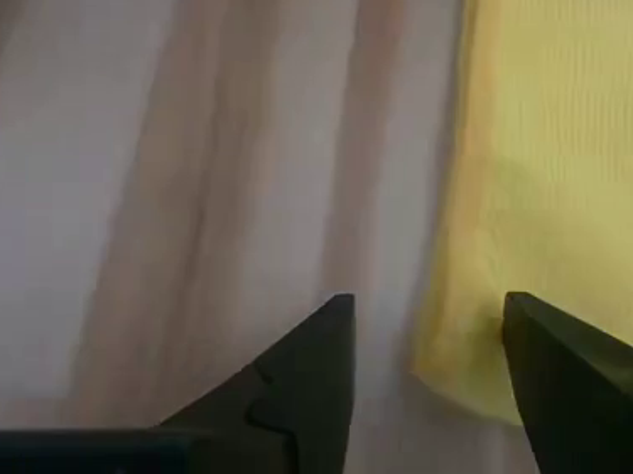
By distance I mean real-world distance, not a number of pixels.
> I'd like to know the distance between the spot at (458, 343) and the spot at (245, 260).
1.9 inches
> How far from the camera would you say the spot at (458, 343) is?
4.5 inches
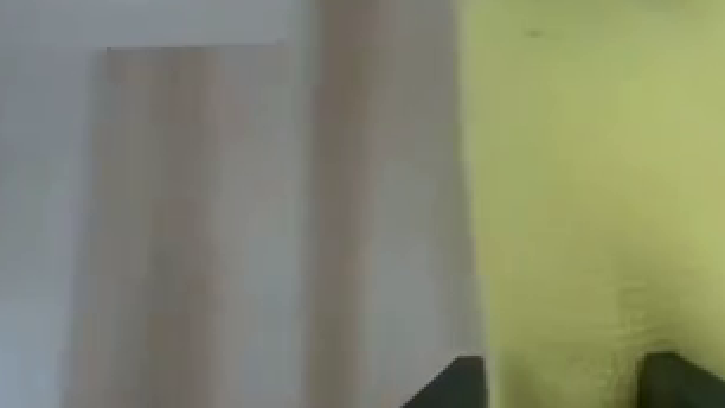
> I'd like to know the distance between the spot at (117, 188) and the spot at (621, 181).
3.6 inches
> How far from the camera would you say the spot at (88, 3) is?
6.4 inches
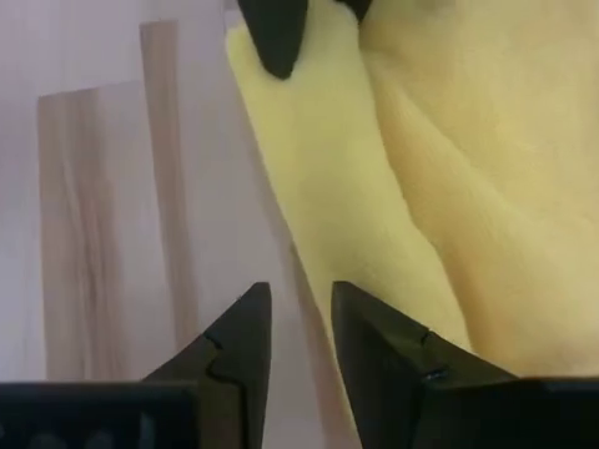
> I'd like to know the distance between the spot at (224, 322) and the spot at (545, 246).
4.8 inches
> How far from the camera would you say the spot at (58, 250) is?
5.3 inches
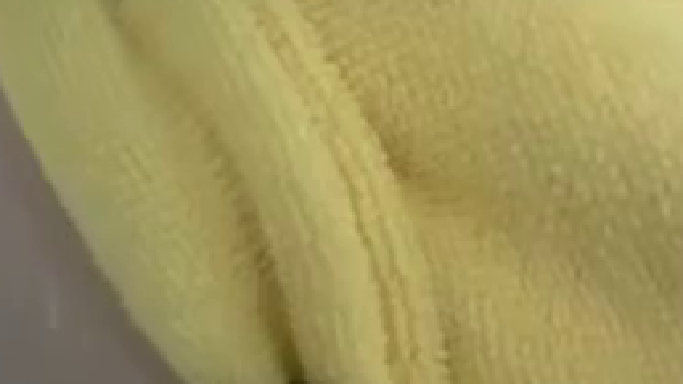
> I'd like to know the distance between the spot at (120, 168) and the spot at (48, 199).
0.4 inches
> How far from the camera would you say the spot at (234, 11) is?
4.4 inches
